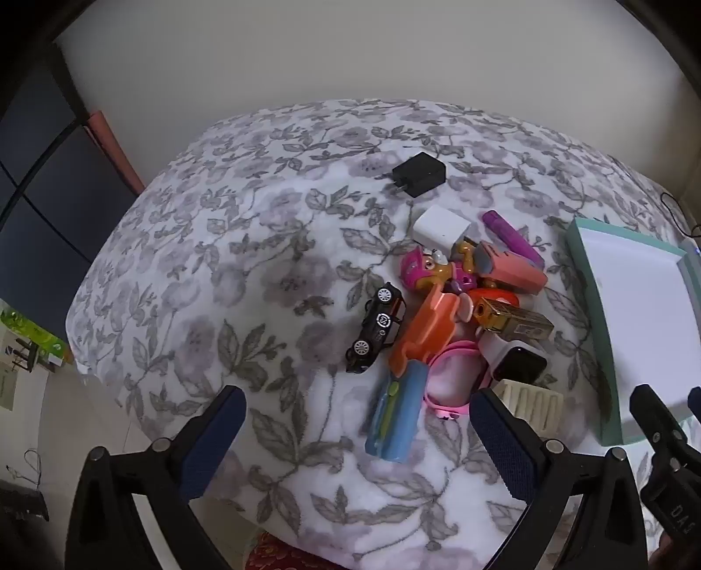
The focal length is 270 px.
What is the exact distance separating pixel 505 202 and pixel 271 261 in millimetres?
274

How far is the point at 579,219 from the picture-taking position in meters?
0.202

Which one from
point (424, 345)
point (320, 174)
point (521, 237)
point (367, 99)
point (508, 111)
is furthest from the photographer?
point (367, 99)

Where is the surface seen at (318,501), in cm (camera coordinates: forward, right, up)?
(16.2, -2.7, -14.3)

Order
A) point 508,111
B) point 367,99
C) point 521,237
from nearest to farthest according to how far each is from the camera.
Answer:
point 521,237
point 508,111
point 367,99

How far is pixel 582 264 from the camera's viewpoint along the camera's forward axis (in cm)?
19.3

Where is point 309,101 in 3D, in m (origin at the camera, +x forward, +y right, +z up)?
(0.498, -0.108, 0.496)

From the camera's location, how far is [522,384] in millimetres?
140

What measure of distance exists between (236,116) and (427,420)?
81.7 centimetres

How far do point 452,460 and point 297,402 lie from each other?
127 mm

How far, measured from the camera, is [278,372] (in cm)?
21.5

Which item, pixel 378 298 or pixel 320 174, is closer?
pixel 378 298

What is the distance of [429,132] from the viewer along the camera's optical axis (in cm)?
35.2

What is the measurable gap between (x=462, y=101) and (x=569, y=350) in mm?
495

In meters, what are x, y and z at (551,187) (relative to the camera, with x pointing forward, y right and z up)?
(0.264, 0.264, 0.163)

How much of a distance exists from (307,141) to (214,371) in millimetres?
380

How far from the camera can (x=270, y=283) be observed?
10.17 inches

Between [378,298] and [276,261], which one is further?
[276,261]

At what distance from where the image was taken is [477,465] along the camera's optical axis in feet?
0.517

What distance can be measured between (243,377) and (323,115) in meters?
0.495

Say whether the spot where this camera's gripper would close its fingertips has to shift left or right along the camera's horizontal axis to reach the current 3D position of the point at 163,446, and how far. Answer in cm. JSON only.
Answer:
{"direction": "left", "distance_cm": 5.9}

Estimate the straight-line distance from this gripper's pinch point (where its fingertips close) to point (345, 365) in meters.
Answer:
0.079

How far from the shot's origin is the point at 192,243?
314 mm

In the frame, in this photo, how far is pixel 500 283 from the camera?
7.64 inches

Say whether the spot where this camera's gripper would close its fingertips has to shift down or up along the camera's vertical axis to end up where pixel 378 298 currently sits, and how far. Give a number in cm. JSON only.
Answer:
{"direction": "up", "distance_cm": 4.2}

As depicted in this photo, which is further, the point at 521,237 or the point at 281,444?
the point at 521,237

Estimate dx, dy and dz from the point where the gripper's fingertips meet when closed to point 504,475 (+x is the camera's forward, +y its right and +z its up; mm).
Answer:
(-61, 52, -23)
